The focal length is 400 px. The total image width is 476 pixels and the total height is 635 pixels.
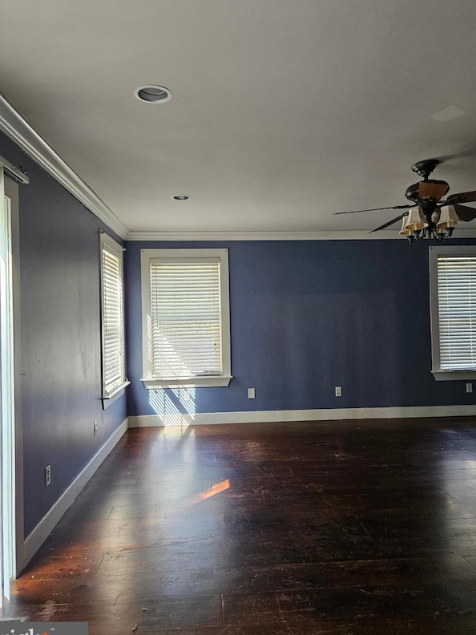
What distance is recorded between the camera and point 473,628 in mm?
1723

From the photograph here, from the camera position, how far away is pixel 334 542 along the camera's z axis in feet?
7.79

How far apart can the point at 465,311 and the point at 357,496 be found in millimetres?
3552

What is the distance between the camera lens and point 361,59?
1.69 meters

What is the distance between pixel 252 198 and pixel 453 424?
372 centimetres

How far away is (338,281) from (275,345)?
3.94ft

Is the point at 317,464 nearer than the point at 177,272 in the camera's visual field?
Yes

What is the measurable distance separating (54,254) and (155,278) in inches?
94.0

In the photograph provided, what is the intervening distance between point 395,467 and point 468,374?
255cm

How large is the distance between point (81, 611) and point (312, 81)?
2.67 m

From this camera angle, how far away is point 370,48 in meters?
1.62

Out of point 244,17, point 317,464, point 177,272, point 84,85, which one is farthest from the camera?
point 177,272

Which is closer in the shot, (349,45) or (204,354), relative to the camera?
(349,45)

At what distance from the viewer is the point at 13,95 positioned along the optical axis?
6.24ft

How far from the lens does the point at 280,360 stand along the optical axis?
5251 millimetres

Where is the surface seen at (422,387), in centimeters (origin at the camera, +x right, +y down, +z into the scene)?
(248, 94, 536)

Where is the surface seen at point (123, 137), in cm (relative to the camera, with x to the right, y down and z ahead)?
(-68, -108, 237)

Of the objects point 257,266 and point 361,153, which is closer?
point 361,153

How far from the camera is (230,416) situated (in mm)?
5199

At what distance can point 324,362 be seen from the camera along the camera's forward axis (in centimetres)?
528

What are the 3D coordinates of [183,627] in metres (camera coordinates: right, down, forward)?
(-0.24, 1.35, 1.73)

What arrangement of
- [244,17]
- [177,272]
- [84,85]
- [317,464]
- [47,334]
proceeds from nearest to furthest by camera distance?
[244,17] < [84,85] < [47,334] < [317,464] < [177,272]

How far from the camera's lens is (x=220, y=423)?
16.9 ft
